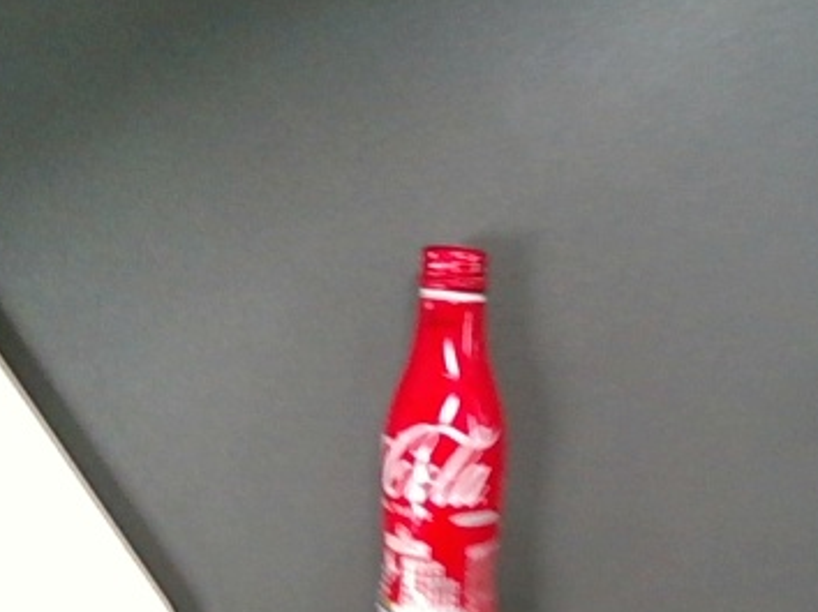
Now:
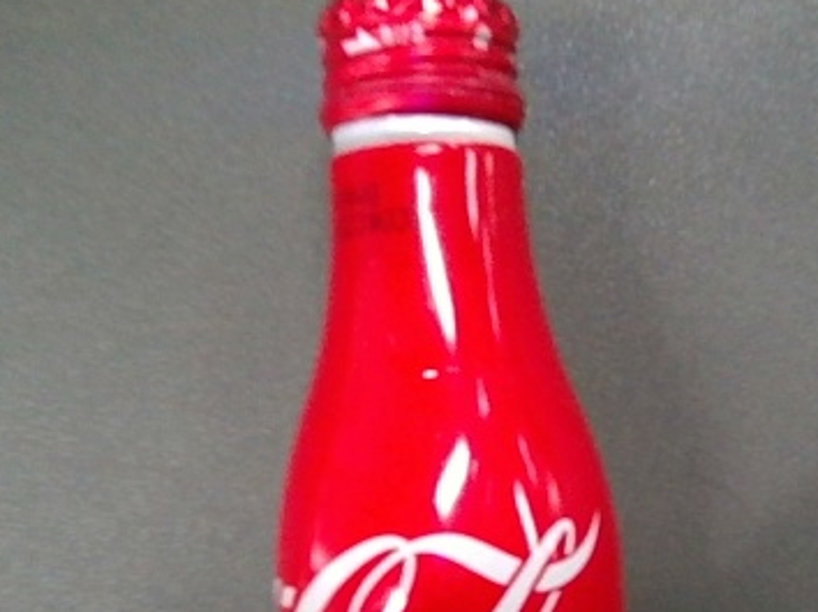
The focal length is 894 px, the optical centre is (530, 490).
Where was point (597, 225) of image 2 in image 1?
[511, 315]
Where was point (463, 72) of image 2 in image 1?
[468, 278]
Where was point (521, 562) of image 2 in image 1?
[470, 438]
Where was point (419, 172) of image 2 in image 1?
[449, 309]
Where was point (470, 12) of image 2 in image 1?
[474, 258]
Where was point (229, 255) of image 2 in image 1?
[364, 311]
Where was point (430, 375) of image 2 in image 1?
[445, 374]
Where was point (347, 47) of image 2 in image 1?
[430, 265]
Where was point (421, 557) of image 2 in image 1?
[433, 434]
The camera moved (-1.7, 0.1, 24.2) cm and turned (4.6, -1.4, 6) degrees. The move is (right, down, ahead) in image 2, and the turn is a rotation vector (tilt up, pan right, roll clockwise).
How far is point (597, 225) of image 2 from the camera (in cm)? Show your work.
In image 1: (511, 315)
Lens distortion: small
With the camera's turn undone = (511, 315) rotated by (-4.6, 1.4, -6) degrees = (519, 390)
Disparity in y = 390 - 225 = 165 px
Pixels from centre = 390 - 490 = -100 px
Depth = (focal length * move down - pixels from centre * move ahead) / disparity = (894 * 0.1 - (-100) * 24.2) / 165 = (89.4 - (-2420)) / 165 = 2509.4 / 165 = 15.2 cm
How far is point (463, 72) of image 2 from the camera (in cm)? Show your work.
In image 1: (468, 278)
Lens distortion: small
With the camera's turn undone = (468, 278) rotated by (-4.6, 1.4, -6) degrees = (473, 359)
Disparity in y = 359 - 72 = 287 px
Pixels from centre = 359 - 490 = -131 px
Depth = (focal length * move down - pixels from centre * move ahead) / disparity = (894 * 0.1 - (-131) * 24.2) / 287 = (89.4 - (-3170.2)) / 287 = 3259.6 / 287 = 11.4 cm
